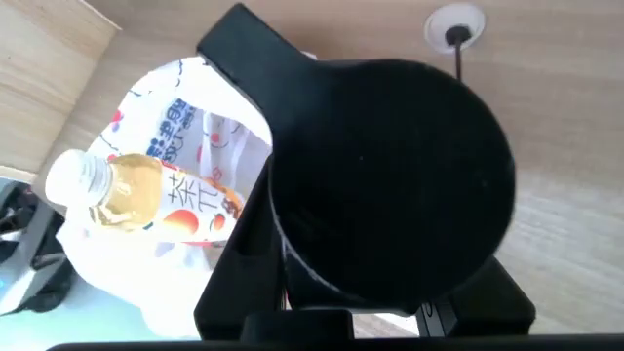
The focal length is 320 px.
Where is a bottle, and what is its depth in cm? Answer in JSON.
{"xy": [148, 199], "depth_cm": 25.1}
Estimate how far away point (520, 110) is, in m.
0.281
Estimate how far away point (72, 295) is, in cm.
138.8
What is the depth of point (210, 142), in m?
0.393
